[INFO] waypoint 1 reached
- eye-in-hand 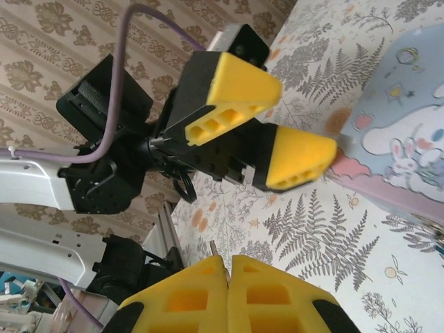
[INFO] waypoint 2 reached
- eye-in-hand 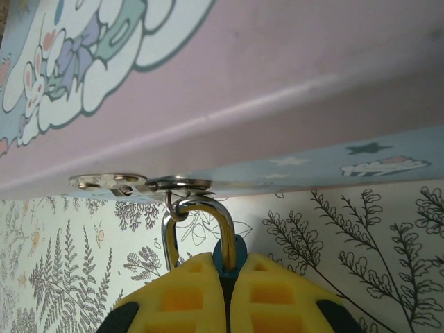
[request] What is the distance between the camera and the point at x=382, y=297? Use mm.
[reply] 77 mm
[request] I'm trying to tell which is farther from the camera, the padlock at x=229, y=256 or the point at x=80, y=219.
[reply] the point at x=80, y=219
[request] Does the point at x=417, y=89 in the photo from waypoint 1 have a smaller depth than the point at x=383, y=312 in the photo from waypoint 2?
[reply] no
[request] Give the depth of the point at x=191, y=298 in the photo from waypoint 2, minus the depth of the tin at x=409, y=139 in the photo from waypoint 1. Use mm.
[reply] -93 mm
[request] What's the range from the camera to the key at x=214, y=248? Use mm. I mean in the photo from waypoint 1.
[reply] 427 mm
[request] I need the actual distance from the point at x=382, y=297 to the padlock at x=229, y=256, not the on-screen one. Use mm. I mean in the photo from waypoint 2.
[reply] 46 mm
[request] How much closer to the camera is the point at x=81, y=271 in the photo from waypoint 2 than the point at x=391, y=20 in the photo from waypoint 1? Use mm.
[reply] 151 mm
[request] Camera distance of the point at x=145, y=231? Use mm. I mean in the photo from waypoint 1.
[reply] 771 mm
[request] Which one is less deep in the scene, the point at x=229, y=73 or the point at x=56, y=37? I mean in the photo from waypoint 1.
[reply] the point at x=229, y=73
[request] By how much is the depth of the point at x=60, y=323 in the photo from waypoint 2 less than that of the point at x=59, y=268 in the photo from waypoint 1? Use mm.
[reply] 170 mm
